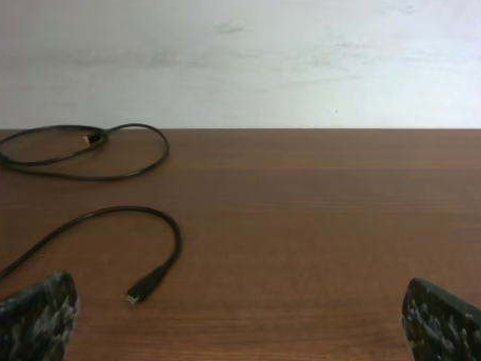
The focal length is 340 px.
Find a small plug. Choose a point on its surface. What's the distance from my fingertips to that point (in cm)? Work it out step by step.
Where the fingertips would meet: pixel (243, 293), depth ≈ 9.5 cm
Small plug: pixel (144, 286), depth ≈ 30.9 cm
Forward = object depth - fingertip depth = 30.9 - 9.5 = 21.4 cm
Right of the fingertips ≈ -9.2 cm
Down from the fingertips ≈ 7.0 cm
Total distance = sqrt(forward^2 + right^2 + down^2) = sqrt(21.4^2 + (-9.2)^2 + 7.0^2) = 24.3 cm
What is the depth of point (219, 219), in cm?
40.1
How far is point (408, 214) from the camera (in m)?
0.404
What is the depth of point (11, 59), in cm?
58.1
